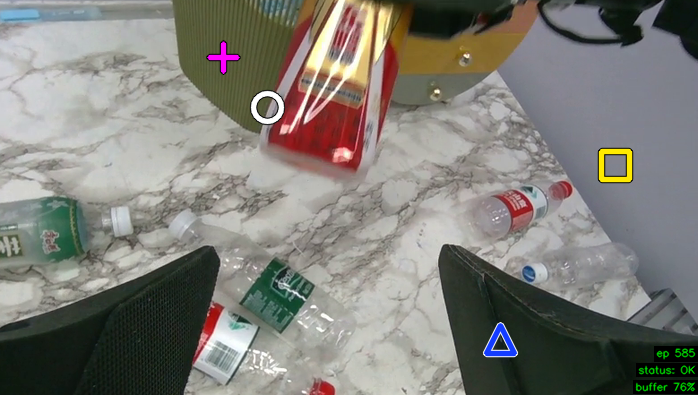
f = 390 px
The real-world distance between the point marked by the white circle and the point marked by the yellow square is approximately 644 mm.
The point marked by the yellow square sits 722 mm from the camera.
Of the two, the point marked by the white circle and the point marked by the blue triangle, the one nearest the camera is the point marked by the blue triangle.
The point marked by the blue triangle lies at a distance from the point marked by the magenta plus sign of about 457 mm.
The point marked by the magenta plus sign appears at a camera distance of 461 mm.
